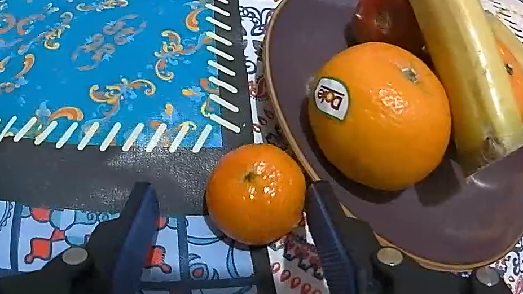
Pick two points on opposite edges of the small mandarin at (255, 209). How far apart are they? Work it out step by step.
Physical size ≈ 3.8 cm
Opposite edges: (255, 144), (255, 246)
Apparent size = 246 - 144 = 102 px
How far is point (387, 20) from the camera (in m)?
0.174
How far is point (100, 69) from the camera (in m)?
0.164
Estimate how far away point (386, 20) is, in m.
0.175
